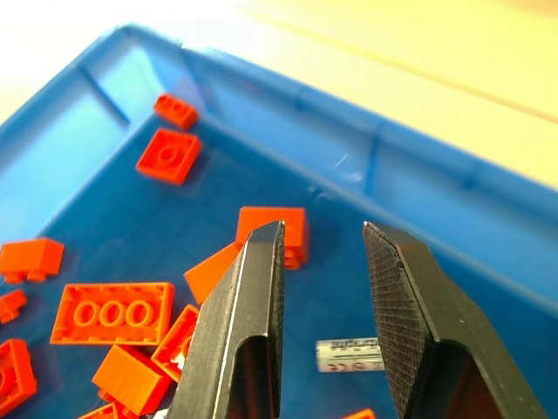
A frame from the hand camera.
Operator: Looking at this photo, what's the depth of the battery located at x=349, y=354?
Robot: 5.7 inches
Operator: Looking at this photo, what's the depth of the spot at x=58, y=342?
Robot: 6.7 inches
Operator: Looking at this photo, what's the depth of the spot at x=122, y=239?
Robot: 7.9 inches
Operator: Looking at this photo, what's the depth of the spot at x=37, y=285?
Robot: 7.9 inches
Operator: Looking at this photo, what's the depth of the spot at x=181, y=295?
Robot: 7.0 inches
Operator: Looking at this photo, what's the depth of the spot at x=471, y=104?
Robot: 7.9 inches
